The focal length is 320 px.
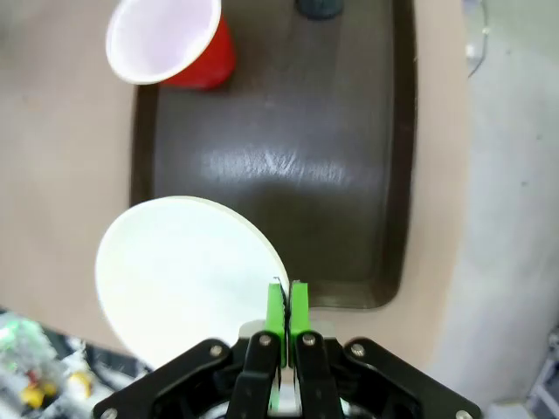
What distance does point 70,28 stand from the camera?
30.7cm

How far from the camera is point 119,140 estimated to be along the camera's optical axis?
327mm

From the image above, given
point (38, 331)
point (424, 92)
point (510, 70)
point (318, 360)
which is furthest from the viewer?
point (510, 70)

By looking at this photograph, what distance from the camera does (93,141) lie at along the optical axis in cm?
33.0

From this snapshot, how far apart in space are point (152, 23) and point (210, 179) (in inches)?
6.60

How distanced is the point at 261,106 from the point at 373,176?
0.131 m

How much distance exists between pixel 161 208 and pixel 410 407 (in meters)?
0.139

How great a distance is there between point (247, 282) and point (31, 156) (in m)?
0.402

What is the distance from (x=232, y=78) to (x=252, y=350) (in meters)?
0.279

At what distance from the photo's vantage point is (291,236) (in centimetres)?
32.3

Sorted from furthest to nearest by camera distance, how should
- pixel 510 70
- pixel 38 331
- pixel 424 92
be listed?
pixel 510 70 > pixel 38 331 > pixel 424 92

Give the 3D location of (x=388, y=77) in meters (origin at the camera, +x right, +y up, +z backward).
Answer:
(0.105, 0.140, -0.287)

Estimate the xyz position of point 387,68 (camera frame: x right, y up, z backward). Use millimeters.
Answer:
(105, 150, -286)

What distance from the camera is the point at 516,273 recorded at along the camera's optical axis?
3.909 feet

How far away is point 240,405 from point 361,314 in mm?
283

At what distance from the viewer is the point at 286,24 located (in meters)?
0.286

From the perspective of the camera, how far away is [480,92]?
1083 mm

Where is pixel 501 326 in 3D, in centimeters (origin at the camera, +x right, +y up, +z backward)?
(107.5, -54.1, -124.0)

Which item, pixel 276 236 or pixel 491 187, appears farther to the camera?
pixel 491 187

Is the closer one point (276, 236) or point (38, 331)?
point (276, 236)

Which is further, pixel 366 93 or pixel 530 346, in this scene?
pixel 530 346

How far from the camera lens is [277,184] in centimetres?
31.5

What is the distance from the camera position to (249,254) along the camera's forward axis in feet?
0.513
